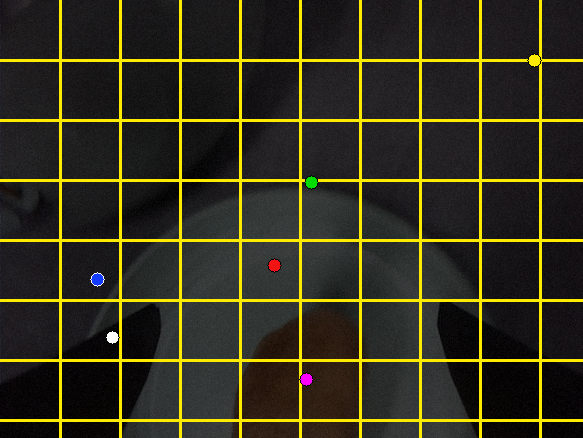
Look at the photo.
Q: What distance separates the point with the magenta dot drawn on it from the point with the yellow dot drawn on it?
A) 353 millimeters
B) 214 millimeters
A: B)
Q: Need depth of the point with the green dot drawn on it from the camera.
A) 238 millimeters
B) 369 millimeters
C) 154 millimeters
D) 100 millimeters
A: A)
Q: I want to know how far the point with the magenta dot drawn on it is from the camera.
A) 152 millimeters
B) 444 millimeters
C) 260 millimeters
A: A)
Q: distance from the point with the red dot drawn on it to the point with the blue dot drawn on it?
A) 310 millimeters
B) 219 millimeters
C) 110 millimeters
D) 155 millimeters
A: C)
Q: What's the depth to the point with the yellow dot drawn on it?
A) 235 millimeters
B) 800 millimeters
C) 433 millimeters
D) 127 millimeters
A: A)
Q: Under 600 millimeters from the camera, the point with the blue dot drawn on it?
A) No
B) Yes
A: B)
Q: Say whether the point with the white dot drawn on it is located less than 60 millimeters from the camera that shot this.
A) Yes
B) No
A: B)
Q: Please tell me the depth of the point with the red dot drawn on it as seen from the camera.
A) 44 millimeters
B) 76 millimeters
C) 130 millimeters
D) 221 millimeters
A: D)
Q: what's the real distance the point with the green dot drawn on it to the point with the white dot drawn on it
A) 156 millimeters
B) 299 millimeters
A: A)
